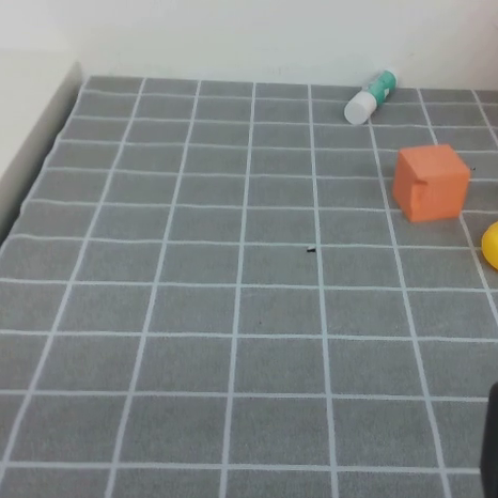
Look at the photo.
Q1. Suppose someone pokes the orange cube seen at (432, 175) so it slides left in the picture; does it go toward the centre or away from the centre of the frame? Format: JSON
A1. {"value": "toward the centre"}

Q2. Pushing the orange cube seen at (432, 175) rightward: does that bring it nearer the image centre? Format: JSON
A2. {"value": "no"}

